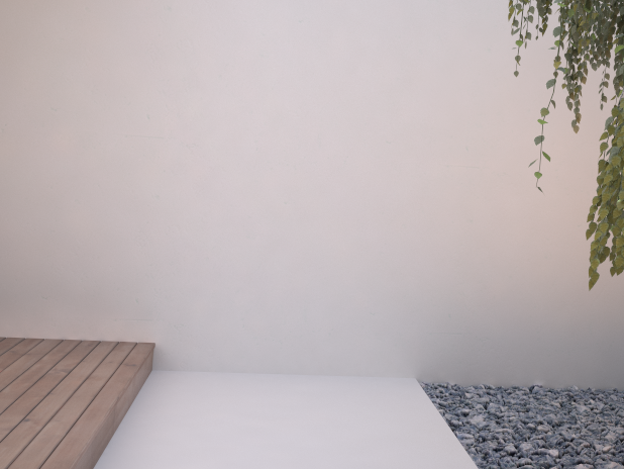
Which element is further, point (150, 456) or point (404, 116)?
point (404, 116)

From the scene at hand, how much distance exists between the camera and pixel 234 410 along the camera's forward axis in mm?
3686

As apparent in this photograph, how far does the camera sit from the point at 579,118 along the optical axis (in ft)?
8.20

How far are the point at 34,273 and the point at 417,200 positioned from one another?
184cm

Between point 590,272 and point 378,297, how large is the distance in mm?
2826

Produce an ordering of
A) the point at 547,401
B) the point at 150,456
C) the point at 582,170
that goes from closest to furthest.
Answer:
the point at 150,456 → the point at 547,401 → the point at 582,170

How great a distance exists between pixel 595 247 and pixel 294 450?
189 centimetres

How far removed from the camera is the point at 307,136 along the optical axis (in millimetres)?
4314

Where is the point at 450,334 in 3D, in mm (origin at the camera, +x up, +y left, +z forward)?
(-525, -739, 4420)

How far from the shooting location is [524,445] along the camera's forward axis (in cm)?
338

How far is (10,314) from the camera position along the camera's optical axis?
4313 mm

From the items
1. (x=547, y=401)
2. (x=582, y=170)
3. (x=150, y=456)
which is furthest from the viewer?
(x=582, y=170)

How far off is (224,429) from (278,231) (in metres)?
1.21

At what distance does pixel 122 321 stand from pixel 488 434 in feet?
6.15

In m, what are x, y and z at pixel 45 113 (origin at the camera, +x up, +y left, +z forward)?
(0.55, 1.20, 4.26)

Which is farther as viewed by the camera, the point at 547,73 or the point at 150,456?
the point at 547,73

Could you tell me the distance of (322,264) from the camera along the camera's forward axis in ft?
14.3

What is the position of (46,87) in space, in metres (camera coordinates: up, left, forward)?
(0.66, 1.19, 4.25)

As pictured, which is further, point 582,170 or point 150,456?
point 582,170

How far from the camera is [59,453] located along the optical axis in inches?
105

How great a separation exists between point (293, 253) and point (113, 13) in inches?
54.4

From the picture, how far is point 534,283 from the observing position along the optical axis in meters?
4.42

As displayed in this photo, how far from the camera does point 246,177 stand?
14.2 ft
